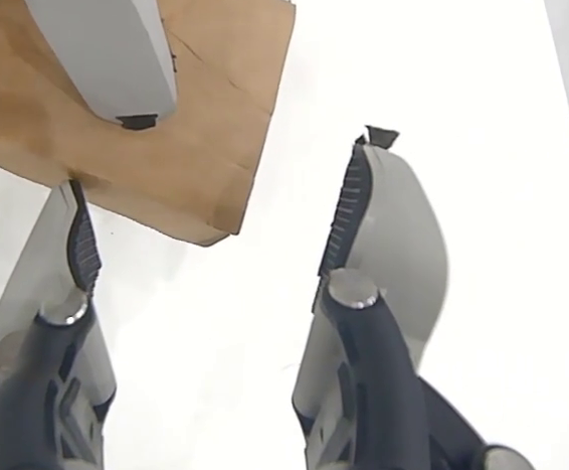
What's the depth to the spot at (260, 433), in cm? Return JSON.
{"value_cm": 29.4}
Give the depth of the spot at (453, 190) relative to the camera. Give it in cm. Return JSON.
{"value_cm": 33.8}
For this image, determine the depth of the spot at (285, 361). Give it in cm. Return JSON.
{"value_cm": 29.2}
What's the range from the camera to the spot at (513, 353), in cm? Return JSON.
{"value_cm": 42.0}
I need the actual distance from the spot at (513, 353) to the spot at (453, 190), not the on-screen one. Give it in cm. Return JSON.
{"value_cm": 16.6}
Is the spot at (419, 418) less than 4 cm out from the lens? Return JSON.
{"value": false}
